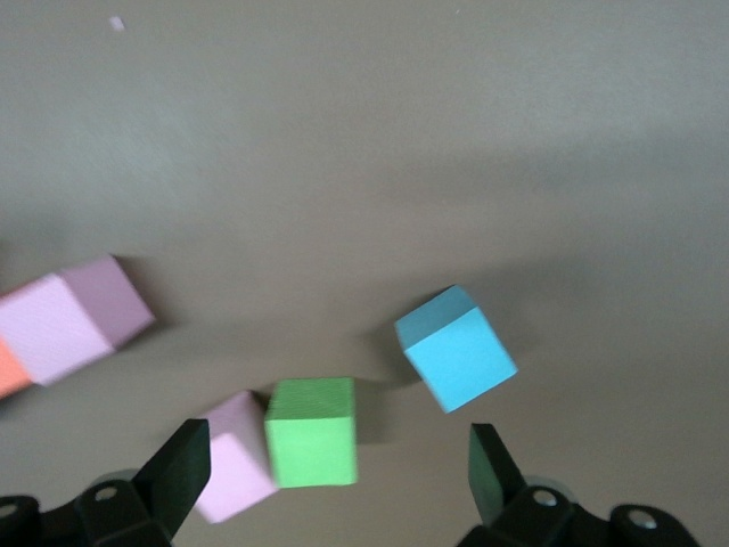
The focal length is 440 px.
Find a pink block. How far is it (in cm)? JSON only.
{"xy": [236, 473], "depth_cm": 32.9}
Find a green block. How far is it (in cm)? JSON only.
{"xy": [311, 432], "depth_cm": 32.2}
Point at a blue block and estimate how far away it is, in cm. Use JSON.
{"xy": [456, 347], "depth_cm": 31.2}
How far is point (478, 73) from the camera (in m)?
0.317
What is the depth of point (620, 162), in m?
0.338
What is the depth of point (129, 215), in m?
0.334
